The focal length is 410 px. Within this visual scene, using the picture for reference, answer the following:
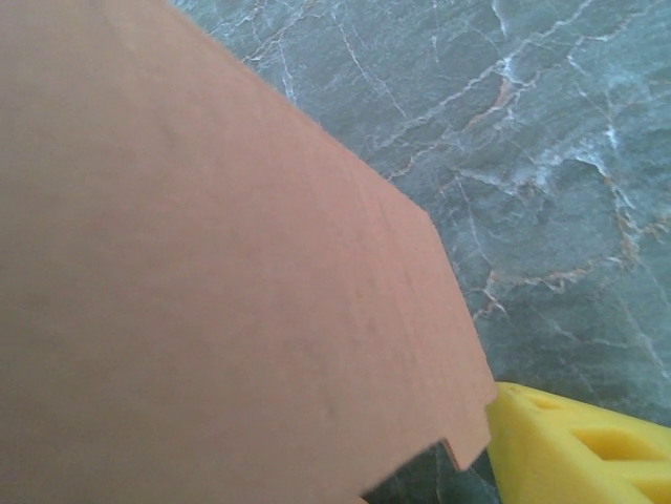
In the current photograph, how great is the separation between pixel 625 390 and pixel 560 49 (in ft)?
0.269

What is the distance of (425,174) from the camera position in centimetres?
11.3

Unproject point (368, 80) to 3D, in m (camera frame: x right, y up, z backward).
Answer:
(0.009, 0.052, -0.126)

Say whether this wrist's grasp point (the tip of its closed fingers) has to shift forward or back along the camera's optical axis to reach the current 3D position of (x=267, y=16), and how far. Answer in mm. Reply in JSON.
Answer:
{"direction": "forward", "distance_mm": 57}

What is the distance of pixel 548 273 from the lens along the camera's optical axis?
0.095m

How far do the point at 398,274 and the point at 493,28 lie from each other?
0.265 feet

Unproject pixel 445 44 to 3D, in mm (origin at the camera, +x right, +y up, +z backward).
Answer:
(30, 59, -117)

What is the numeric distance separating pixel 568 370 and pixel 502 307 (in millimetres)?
19

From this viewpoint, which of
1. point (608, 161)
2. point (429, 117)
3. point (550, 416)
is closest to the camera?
point (550, 416)

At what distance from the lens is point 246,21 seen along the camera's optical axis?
6.07 inches

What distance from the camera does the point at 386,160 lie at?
4.66 inches

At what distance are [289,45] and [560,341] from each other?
0.125m

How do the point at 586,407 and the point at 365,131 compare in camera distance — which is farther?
the point at 365,131

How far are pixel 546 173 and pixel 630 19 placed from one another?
4.2cm

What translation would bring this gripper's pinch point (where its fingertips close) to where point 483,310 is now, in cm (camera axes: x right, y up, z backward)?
(3.5, 2.0, -0.6)

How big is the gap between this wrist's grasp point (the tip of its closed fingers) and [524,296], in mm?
50

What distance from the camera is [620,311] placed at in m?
0.088

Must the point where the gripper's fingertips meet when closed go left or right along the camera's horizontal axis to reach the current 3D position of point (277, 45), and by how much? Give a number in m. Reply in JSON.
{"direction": "left", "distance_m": 0.023}

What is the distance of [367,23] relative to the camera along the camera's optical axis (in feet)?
0.427

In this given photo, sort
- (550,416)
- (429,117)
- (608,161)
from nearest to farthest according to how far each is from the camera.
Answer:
(550,416) < (608,161) < (429,117)

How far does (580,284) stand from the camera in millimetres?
92

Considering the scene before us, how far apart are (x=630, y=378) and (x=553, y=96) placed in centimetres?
6.8

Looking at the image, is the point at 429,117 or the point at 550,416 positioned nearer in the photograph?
the point at 550,416

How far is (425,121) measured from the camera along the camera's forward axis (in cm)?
11.6

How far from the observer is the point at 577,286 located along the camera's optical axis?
9.2 cm

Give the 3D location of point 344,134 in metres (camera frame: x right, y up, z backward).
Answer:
(0.001, 0.035, -0.126)

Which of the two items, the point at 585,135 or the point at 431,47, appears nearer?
the point at 585,135
